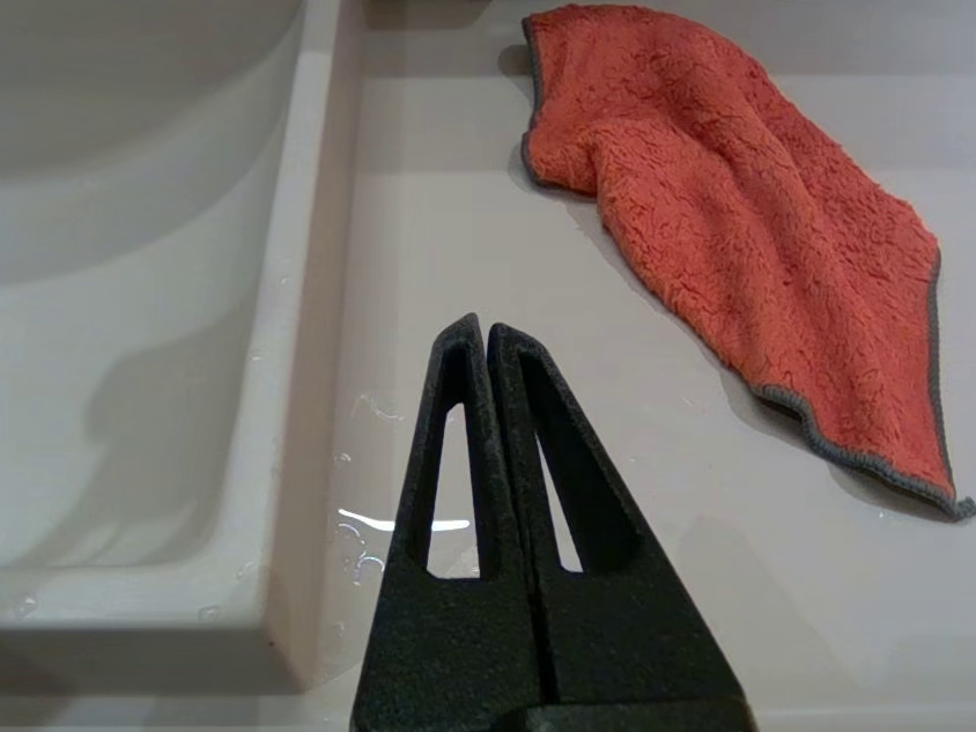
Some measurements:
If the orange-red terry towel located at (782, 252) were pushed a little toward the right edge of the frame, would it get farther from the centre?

Yes

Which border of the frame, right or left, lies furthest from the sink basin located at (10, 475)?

Right

